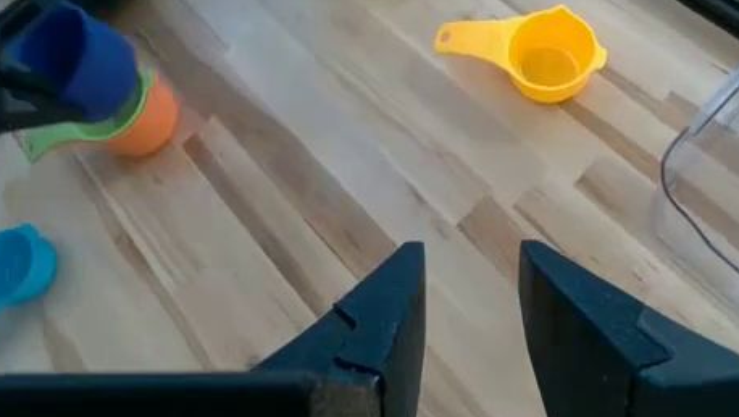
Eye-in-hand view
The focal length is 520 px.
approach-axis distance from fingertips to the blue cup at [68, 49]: 27.8 centimeters
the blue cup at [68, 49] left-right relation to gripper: left
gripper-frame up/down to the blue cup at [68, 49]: up by 0.9 centimeters
